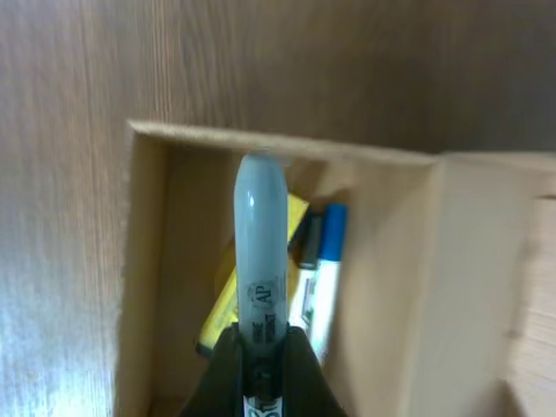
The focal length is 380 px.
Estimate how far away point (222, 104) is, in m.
0.250
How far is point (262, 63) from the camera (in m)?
0.250
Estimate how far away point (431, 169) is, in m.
0.171
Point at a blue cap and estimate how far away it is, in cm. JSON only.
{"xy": [334, 220], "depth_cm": 25.6}
